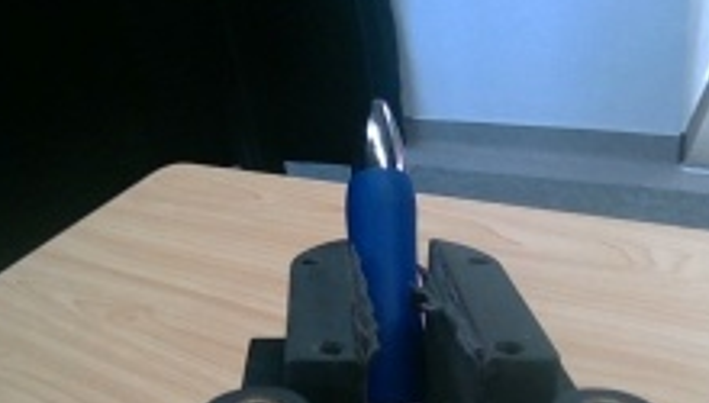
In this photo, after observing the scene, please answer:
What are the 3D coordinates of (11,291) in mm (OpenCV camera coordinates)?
(-267, 70, 530)

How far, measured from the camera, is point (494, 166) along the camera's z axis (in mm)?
1940

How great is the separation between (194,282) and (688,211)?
1385 millimetres

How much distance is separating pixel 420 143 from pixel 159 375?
177.1 cm

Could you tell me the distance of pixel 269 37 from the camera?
5.100 feet

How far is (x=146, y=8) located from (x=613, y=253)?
1.20 m

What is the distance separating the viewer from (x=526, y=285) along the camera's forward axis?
1.393 ft

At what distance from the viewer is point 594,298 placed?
1.324ft

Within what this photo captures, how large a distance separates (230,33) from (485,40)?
2.292 feet

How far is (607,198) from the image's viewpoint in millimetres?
1692

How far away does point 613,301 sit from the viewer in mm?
399

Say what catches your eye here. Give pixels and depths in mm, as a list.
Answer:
- blue pen (385, 236): 98 mm

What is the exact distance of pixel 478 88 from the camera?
1.97 metres

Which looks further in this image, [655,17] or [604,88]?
[604,88]

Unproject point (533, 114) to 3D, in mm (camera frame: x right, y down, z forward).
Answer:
(475, -228, 1914)

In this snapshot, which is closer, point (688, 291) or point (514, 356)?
point (514, 356)

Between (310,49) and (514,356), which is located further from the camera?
(310,49)

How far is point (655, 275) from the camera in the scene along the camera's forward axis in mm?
412
